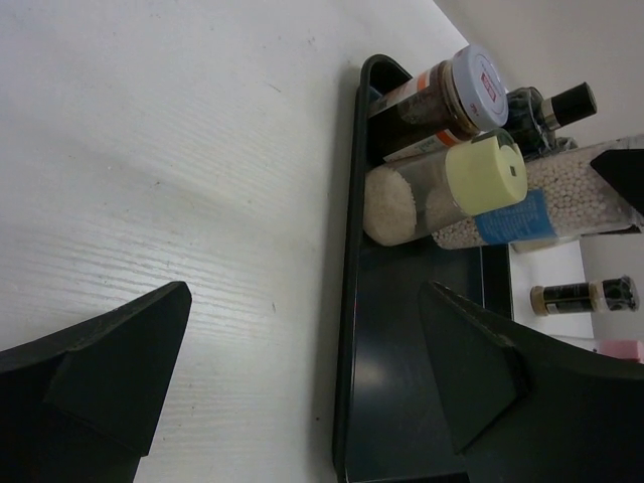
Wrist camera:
From where this photo was taken, how far away is the spot at column 479, row 154?
9.2 in

Depth of the spot at column 205, row 114 from the viewer?
8.9 in

How much distance separates the camera from the spot at column 395, row 197?
10.8 in

Estimate the distance that separates the spot at column 212, row 205 and the spot at column 471, row 348.
6.3 in

Between the spot at column 70, row 278 and the spot at column 624, row 133, which is at greater depth?
The spot at column 624, row 133

